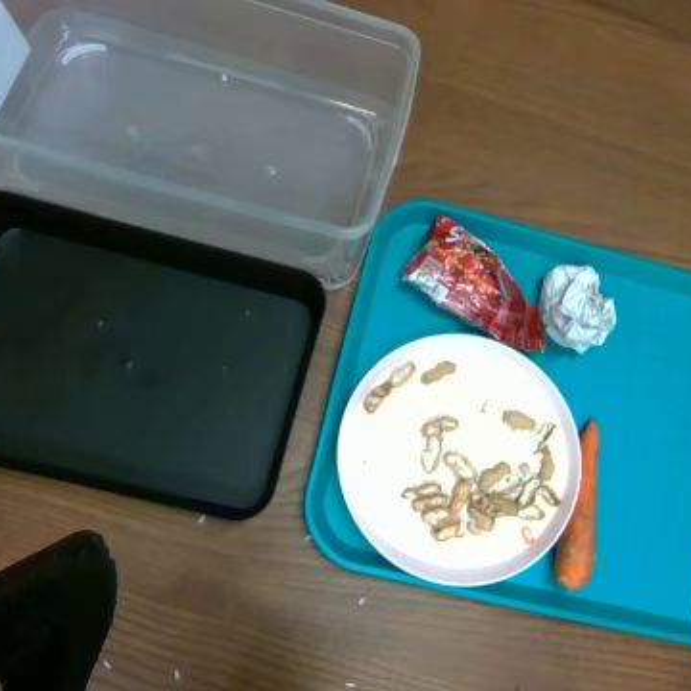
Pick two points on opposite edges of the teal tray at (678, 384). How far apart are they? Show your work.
True size: about 30.5 cm
Edges: (546, 615), (631, 258)
Apparent size = sqrt((631 - 546)^2 + (615 - 258)^2) = 367 px
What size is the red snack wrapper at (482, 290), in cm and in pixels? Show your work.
True size: about 11.8 cm
Edges: (425, 247), (543, 336)
Apparent size = sqrt((543 - 425)^2 + (336 - 247)^2) = 148 px
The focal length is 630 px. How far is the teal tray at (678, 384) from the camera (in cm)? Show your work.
Distance = focal length * true size / apparent size = 630 * 30.5 / 367 = 52.4 cm
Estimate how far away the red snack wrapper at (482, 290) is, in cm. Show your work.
Distance = focal length * true size / apparent size = 630 * 11.8 / 148 = 50.2 cm
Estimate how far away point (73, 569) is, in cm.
8.5
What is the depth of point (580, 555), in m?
0.45
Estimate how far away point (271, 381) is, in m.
0.48
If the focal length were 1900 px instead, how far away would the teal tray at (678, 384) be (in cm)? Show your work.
Distance = focal length * true size / apparent size = 1900 * 30.5 / 367 = 157.9 cm
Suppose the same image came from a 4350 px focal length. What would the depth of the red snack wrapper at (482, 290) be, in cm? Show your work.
Distance = focal length * true size / apparent size = 4350 * 11.8 / 148 = 346.8 cm
